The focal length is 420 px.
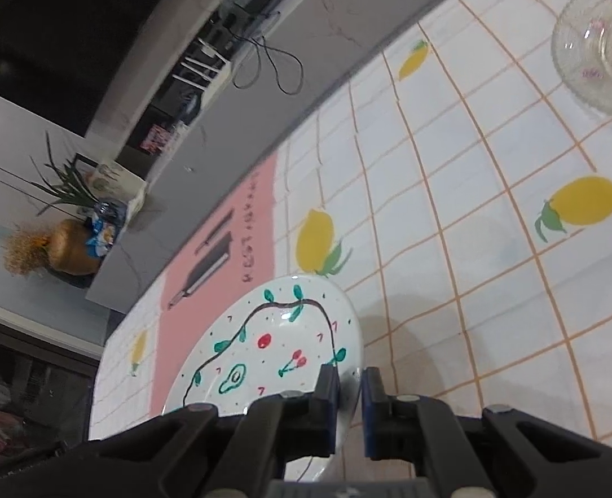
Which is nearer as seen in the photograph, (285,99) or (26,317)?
(285,99)

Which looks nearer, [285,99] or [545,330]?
[545,330]

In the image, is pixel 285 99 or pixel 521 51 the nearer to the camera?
pixel 521 51

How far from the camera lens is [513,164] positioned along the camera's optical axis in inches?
8.82

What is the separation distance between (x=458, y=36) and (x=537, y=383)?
0.289 m

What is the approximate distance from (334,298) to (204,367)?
0.292ft

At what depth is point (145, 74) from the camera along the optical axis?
163.2cm

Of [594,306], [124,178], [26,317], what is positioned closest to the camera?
[594,306]

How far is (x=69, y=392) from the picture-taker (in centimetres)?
246.6

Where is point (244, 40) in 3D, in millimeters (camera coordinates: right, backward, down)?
(-250, -1477, -798)

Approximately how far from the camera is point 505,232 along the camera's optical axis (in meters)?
0.212

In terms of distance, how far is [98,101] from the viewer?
1.603m

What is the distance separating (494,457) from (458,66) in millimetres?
306

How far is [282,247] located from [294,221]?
2.6cm

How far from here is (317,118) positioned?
454mm

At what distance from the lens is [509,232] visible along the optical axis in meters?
0.210

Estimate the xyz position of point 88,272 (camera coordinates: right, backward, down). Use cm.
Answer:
(-129.6, -228.2, 11.8)

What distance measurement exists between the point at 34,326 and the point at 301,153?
259.9cm

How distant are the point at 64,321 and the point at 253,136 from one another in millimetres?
1855

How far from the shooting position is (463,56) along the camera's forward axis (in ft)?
0.982

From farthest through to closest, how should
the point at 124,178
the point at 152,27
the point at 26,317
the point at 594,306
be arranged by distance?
1. the point at 26,317
2. the point at 124,178
3. the point at 152,27
4. the point at 594,306

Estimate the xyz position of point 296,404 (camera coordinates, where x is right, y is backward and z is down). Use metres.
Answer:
(-0.003, -0.098, 0.037)

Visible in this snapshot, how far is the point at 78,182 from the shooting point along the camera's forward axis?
1.927 metres
